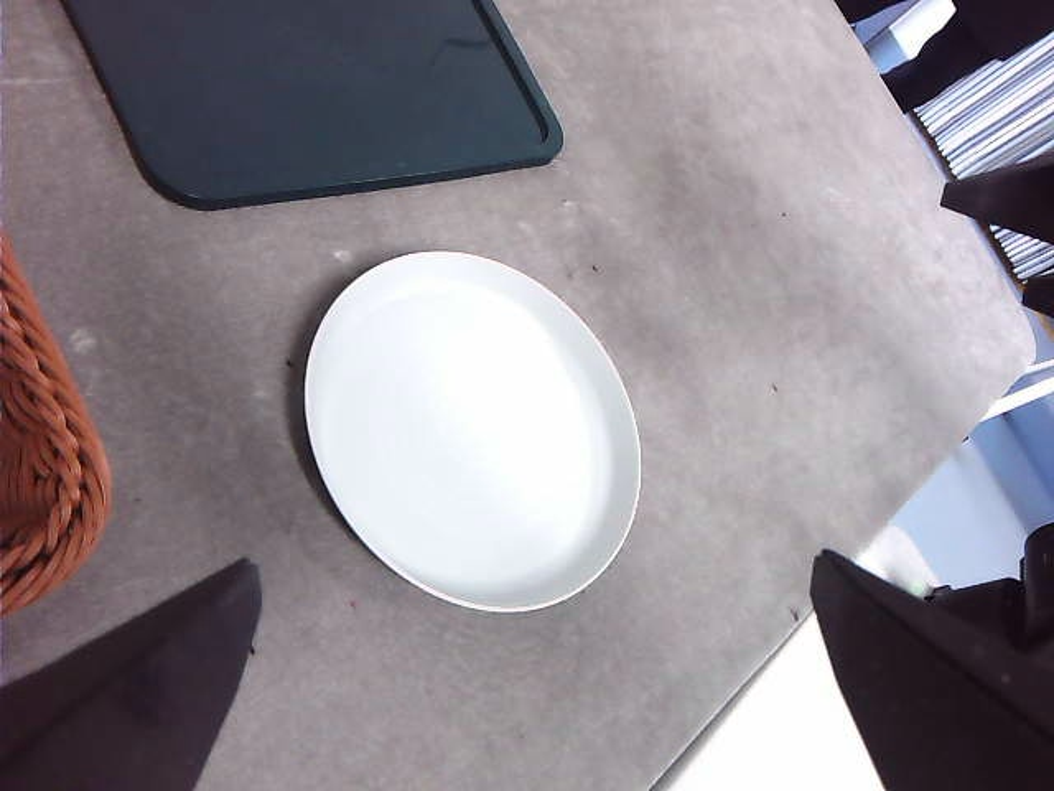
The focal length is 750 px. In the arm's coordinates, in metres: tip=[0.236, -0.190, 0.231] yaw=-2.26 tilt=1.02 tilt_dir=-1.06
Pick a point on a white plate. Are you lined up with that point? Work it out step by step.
White plate: pixel (471, 424)
Going straight down, the gripper lands at: (254, 741)
Offset right in the image: about 0.075 m
Offset up in the image: about 0.150 m
Image right, in the arm's axes = (cos(yaw), sin(yaw)) = (cos(-2.26), sin(-2.26)) = (-0.636, -0.772)
Image up, in the arm's axes = (-sin(yaw), cos(yaw)) = (0.772, -0.636)
Move = offset right * image right + offset up * image up = 0.075 * (-0.636, -0.772) + 0.150 * (0.772, -0.636) = (0.068, -0.153) m
New position = tip + move = (0.236, -0.190) + (0.068, -0.153) = (0.304, -0.343) m
Length of the move = sqrt(0.068^2 + (-0.153)^2) = 0.167 m
Lined up (within 0.02 m)? 0.167 >= 0.02, so no
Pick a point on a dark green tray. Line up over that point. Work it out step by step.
Dark green tray: pixel (313, 91)
Going straight down, the gripper lands at: (254, 741)
Offset right in the image: about -0.037 m, after correcting for the viewing angle (in raw pixels, the point is right of the landing spot)
Offset up in the image: about 0.313 m
Image right, in the arm's axes = (cos(yaw), sin(yaw)) = (cos(-2.26), sin(-2.26)) = (-0.636, -0.772)
Image up, in the arm's axes = (-sin(yaw), cos(yaw)) = (0.772, -0.636)
Move = offset right * image right + offset up * image up = -0.037 * (-0.636, -0.772) + 0.313 * (0.772, -0.636) = (0.265, -0.171) m
New position = tip + move = (0.236, -0.190) + (0.265, -0.171) = (0.501, -0.361) m
Length of the move = sqrt(0.265^2 + (-0.171)^2) = 0.315 m
Lined up to begin with (within 0.02 m)? 0.315 >= 0.02, so no
